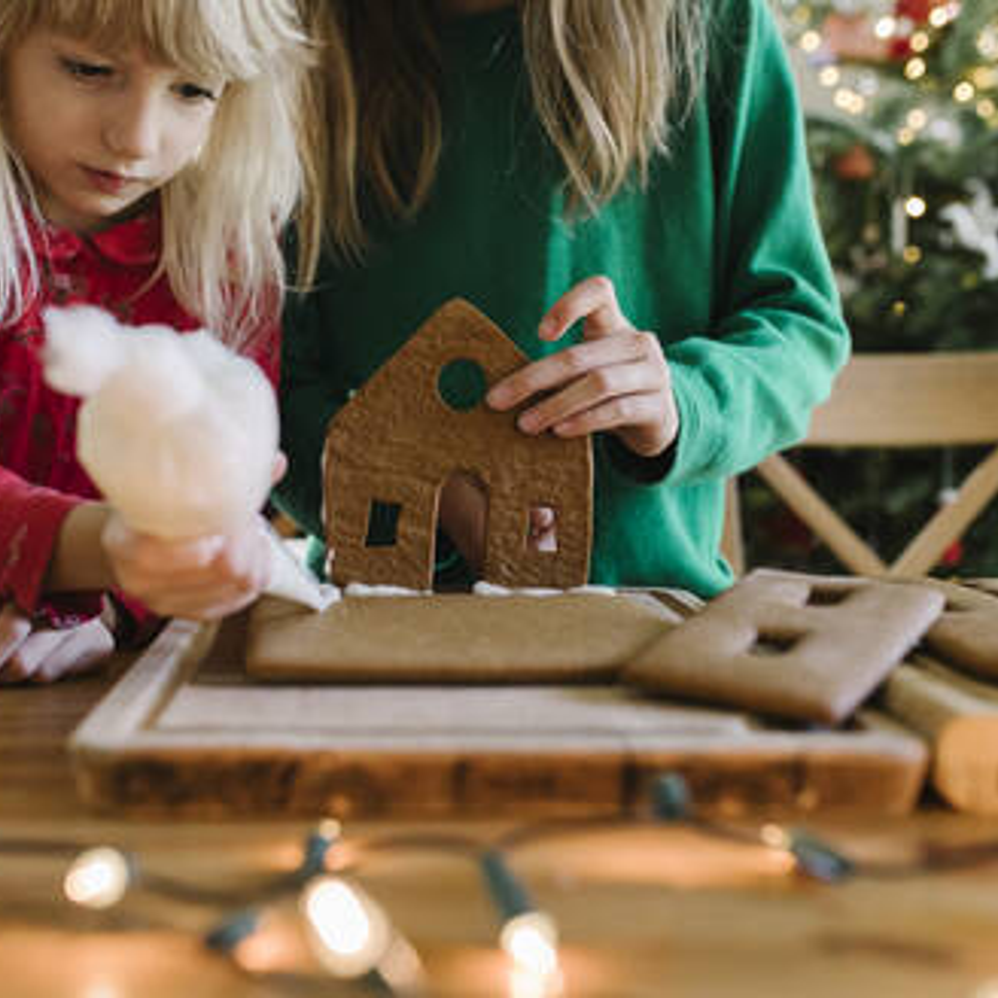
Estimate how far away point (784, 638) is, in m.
0.59
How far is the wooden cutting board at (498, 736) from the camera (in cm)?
50.2
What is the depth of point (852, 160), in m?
2.43
